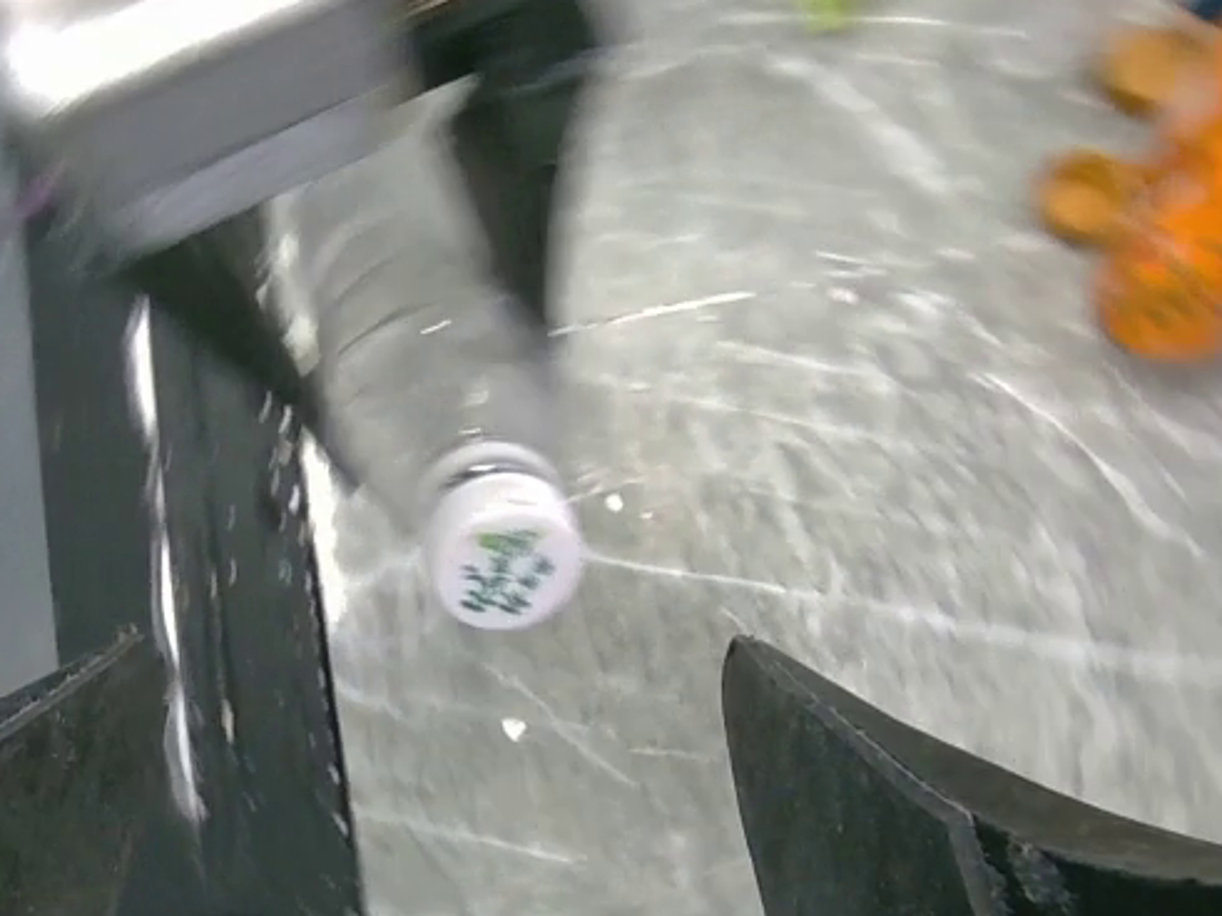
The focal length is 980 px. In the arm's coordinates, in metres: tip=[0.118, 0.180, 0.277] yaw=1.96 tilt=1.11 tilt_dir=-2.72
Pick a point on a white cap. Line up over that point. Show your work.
White cap: pixel (503, 551)
Going straight down, the gripper lands at: (524, 729)
Offset right in the picture: about 0.007 m (measured parallel to the ground, though from here the point appears left of the landing spot)
Offset up in the picture: about 0.023 m
Picture right, in the arm's axes = (cos(yaw), sin(yaw)) = (cos(1.96), sin(1.96)) = (-0.379, 0.925)
Picture up, in the arm's axes = (-sin(yaw), cos(yaw)) = (-0.925, -0.379)
Move = offset right * picture right + offset up * picture up = 0.007 * (-0.379, 0.925) + 0.023 * (-0.925, -0.379) = (-0.024, -0.002) m
New position = tip + move = (0.118, 0.180) + (-0.024, -0.002) = (0.094, 0.178) m
Length of the move = sqrt((-0.024)^2 + (-0.002)^2) = 0.024 m
Lined up to begin with (within 0.02 m)? 0.024 >= 0.02, so no
